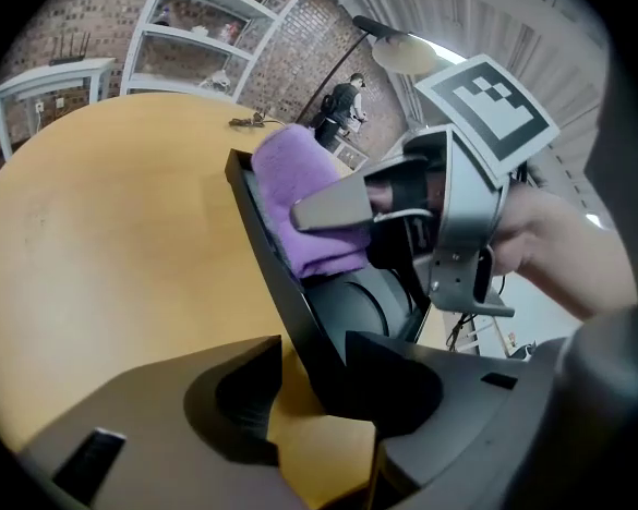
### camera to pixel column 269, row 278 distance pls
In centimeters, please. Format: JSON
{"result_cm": 14.4}

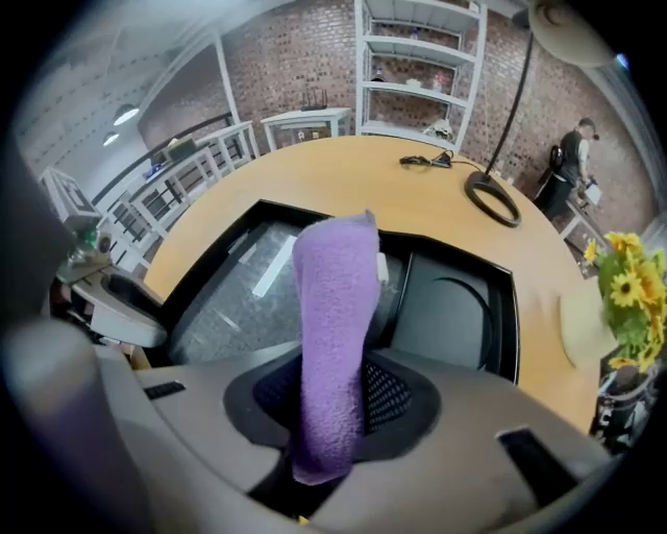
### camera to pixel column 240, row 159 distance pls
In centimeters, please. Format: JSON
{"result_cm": 229.6}

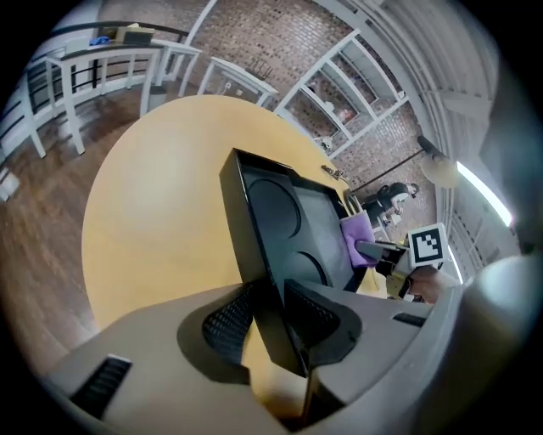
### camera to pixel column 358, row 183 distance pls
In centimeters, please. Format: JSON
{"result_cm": 230.7}

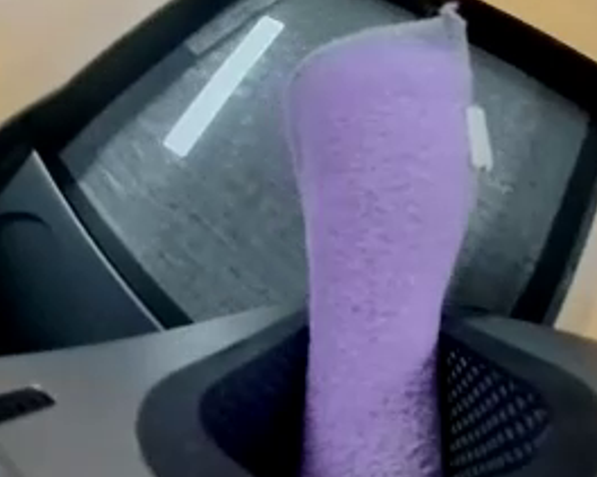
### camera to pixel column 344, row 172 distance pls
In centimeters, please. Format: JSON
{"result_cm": 8.2}

